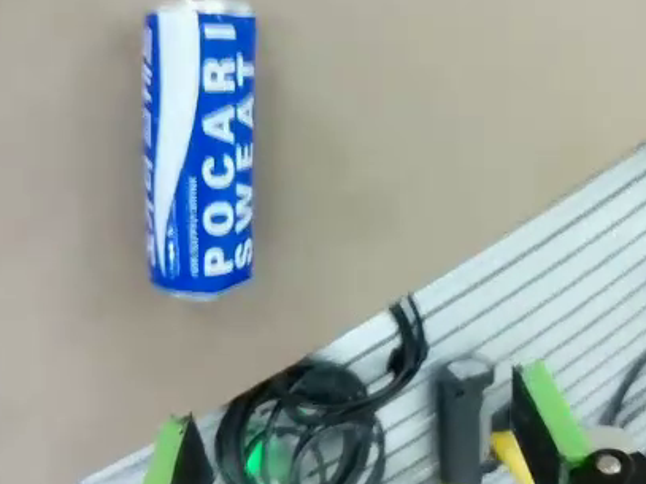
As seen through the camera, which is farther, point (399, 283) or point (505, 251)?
point (505, 251)

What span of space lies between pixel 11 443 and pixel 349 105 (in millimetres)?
302

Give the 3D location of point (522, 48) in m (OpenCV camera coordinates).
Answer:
(0.122, -0.119, 0.323)

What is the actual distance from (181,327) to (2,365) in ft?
0.385

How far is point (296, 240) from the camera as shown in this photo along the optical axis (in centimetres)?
32.7

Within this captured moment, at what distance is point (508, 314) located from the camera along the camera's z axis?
53.2 centimetres

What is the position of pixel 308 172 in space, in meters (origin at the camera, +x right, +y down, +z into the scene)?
(-0.008, -0.039, 0.317)

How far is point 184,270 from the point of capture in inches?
10.20

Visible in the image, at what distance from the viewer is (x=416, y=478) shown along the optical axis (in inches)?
21.85

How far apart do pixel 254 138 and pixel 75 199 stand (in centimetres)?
10.4

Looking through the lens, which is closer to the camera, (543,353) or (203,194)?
(203,194)

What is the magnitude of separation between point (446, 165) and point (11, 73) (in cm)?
25.3

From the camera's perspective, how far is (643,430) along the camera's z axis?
2.101 ft

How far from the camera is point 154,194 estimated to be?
254 mm

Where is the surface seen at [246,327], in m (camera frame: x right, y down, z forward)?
(-0.045, 0.051, 0.336)

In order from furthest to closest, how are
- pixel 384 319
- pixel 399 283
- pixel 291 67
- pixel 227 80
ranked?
pixel 384 319 → pixel 399 283 → pixel 291 67 → pixel 227 80

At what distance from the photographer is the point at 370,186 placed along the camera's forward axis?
328 millimetres

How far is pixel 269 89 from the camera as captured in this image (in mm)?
299

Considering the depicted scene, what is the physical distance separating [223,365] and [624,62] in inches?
13.09

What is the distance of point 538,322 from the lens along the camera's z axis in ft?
1.785

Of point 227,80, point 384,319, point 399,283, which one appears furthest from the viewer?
point 384,319

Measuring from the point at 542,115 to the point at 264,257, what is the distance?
0.638 feet
